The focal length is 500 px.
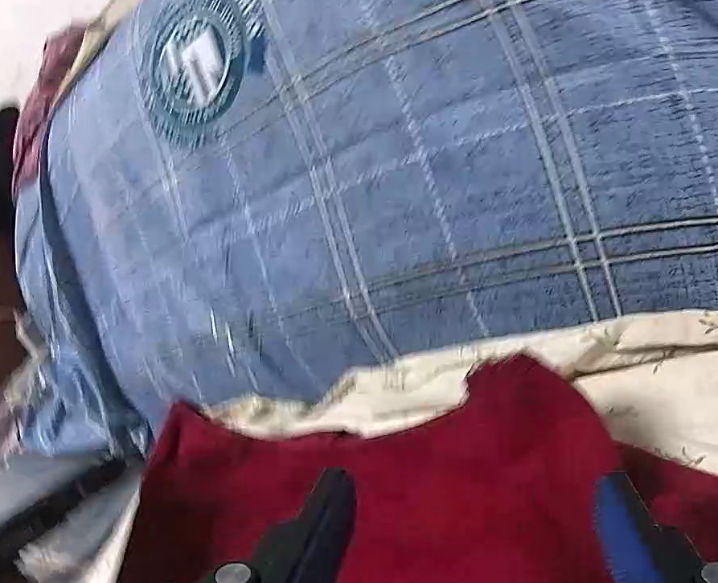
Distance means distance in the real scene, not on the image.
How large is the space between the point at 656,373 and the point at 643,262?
6.3 cm

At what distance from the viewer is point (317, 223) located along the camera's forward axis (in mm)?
349

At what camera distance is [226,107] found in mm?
365

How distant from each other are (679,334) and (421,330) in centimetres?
16.4

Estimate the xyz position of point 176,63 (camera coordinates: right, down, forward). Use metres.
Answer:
(-0.167, -0.198, 0.379)

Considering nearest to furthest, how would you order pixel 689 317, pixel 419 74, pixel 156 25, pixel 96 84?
pixel 689 317
pixel 419 74
pixel 156 25
pixel 96 84

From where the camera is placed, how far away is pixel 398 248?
0.317 metres

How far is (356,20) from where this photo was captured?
28.9cm

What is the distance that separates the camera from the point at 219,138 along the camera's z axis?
14.81 inches

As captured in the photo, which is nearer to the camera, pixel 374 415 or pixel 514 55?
pixel 514 55

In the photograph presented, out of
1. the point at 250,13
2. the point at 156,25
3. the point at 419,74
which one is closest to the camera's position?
the point at 419,74

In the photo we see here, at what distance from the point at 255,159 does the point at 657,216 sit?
28.0 centimetres

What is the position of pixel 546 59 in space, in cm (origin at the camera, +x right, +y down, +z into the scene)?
(9.4, -13.0, 23.4)

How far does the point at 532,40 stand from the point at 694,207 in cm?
12.6

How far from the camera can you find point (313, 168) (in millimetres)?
339

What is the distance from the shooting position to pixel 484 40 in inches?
9.87

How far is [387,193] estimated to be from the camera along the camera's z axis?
0.312 m

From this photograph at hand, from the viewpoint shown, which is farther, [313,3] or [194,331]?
[194,331]

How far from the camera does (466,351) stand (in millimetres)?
308

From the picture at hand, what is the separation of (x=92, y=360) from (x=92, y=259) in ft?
0.411

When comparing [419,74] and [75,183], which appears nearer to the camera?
[419,74]

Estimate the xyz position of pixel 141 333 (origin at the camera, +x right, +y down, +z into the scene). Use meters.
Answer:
(-0.240, 0.039, 0.502)

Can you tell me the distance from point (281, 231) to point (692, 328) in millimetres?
286
